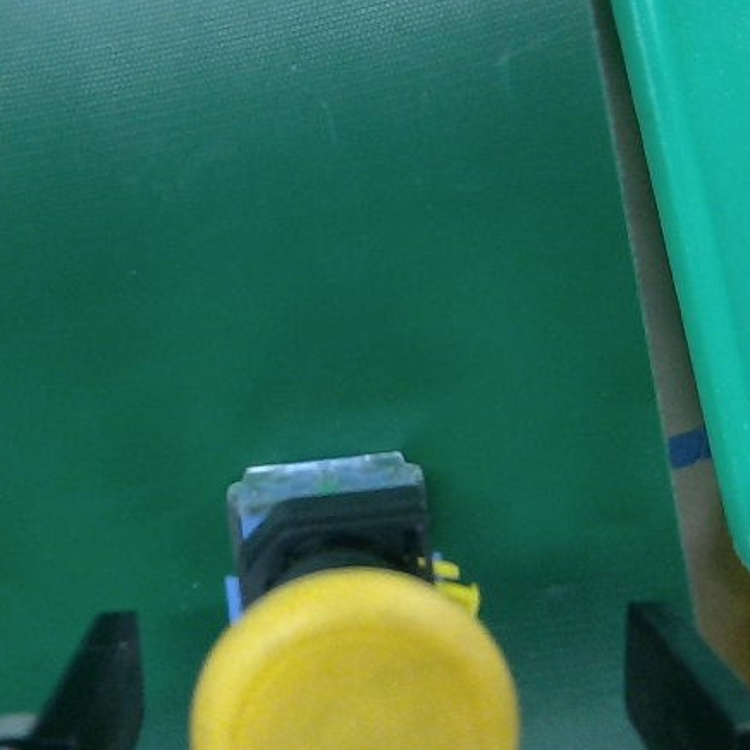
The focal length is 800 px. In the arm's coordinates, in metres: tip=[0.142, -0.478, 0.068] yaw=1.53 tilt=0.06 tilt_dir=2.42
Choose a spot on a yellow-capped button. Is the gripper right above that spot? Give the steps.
Yellow-capped button: at (351, 659)
Where the gripper would land: (377, 625)
Offset right in the picture ≈ -0.008 m
Offset up in the picture ≈ 0.015 m, after correcting for the viewing angle (in raw pixels, the point is below the landing spot)
Picture right, in the arm's axes = (cos(yaw), sin(yaw)) = (cos(1.53), sin(1.53)) = (0.041, 0.999)
Picture up, in the arm's axes = (-sin(yaw), cos(yaw)) = (-0.999, 0.041)
Move = offset right * picture right + offset up * picture up = -0.008 * (0.041, 0.999) + 0.015 * (-0.999, 0.041) = (-0.015, -0.007) m
Goal = tip + move = (0.142, -0.478) + (-0.015, -0.007) = (0.127, -0.485) m
Distance to move = sqrt((-0.015)^2 + (-0.007)^2) = 0.017 m
Lined up (within 0.02 m)? 0.017 < 0.02, so yes
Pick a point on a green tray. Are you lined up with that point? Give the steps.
Green tray: at (740, 19)
Where the gripper would land: (377, 625)
Offset right in the picture ≈ 0.107 m
Offset up in the picture ≈ 0.137 m
Picture right, in the arm's axes = (cos(yaw), sin(yaw)) = (cos(1.53), sin(1.53)) = (0.041, 0.999)
Picture up, in the arm's axes = (-sin(yaw), cos(yaw)) = (-0.999, 0.041)
Move = offset right * picture right + offset up * picture up = 0.107 * (0.041, 0.999) + 0.137 * (-0.999, 0.041) = (-0.132, 0.113) m
Goal = tip + move = (0.142, -0.478) + (-0.132, 0.113) = (0.010, -0.365) m
Distance to move = sqrt((-0.132)^2 + 0.113^2) = 0.174 m
Lined up (within 0.02 m)? 0.174 >= 0.02, so no
